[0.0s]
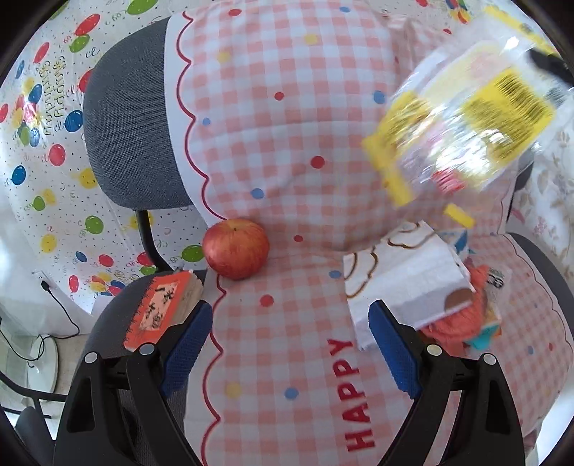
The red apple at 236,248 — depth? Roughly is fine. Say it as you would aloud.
Two hundred thirty-five millimetres.

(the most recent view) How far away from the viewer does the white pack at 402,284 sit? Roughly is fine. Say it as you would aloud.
One hundred eighty-seven millimetres.

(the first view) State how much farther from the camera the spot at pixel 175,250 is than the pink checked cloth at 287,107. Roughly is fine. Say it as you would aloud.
Two hundred nineteen millimetres.

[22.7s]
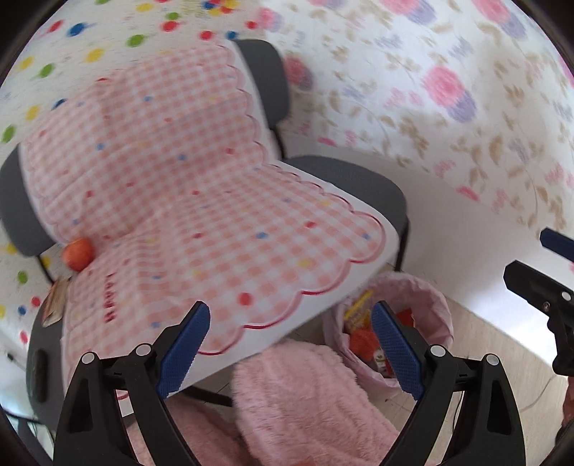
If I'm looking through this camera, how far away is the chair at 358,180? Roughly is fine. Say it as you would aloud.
Three hundred ninety-nine millimetres.

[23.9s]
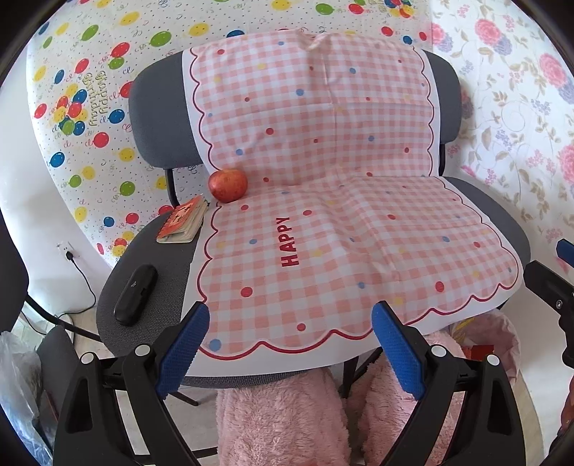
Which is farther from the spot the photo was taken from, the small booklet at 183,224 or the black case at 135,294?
The small booklet.

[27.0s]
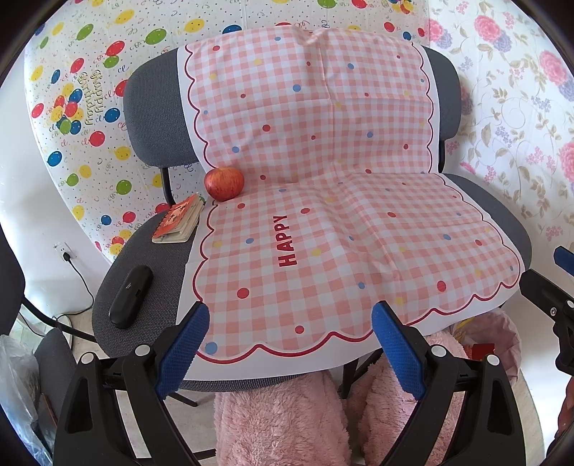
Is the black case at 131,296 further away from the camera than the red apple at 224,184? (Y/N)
N.

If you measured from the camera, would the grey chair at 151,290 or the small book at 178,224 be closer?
The grey chair.

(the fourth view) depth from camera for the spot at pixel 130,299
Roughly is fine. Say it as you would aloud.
Two hundred thirty-one millimetres.

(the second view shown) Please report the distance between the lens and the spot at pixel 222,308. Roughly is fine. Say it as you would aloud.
Two hundred thirty-four millimetres.

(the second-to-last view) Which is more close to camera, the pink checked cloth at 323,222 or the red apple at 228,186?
The pink checked cloth.

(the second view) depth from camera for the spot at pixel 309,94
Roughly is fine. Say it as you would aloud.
Six hundred twenty-three millimetres.

